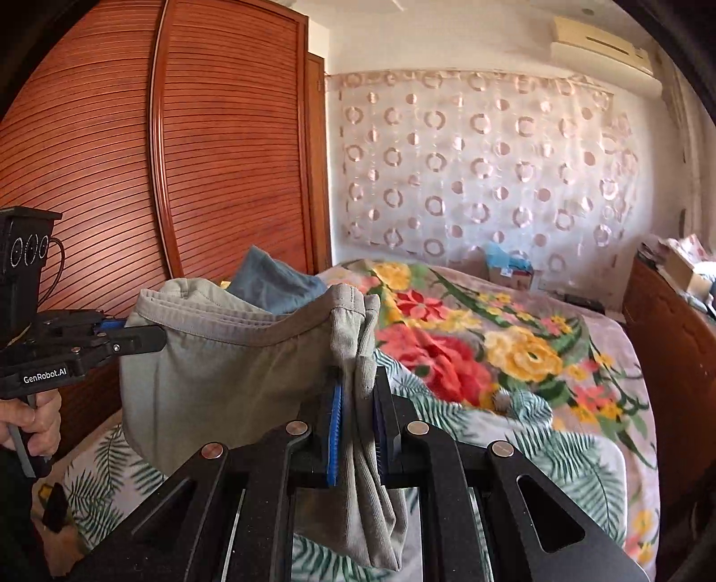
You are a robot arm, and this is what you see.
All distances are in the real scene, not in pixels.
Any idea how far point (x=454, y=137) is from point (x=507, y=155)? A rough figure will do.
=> About 0.36 meters apart.
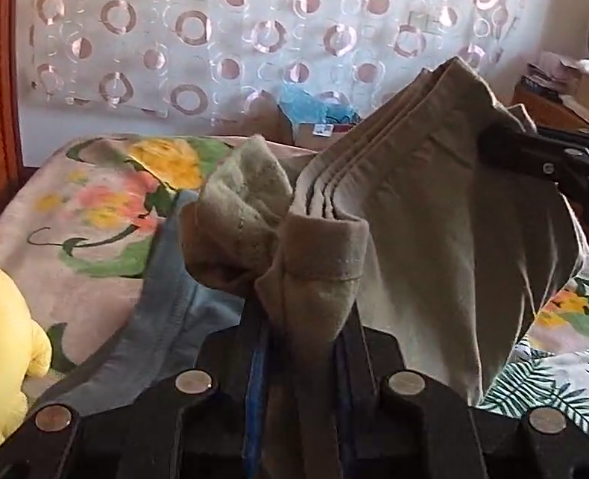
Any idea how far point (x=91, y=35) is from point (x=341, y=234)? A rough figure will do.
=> About 1.86 meters apart.
